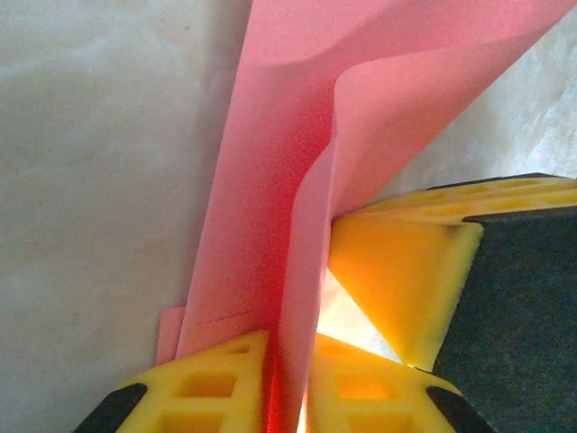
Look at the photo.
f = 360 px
farther from camera (pixel [22, 32] vs pixel [365, 204]):
pixel [365, 204]
camera-nearest of pixel [423, 137] and pixel [362, 405]:
pixel [362, 405]
pixel [108, 359] distance from lens:
0.07 meters
pixel [189, 302] z distance from camera:
0.08 meters
depth of pixel [435, 276]:
0.07 meters
est. distance pixel [189, 302] to pixel [435, 276]:
0.05 meters
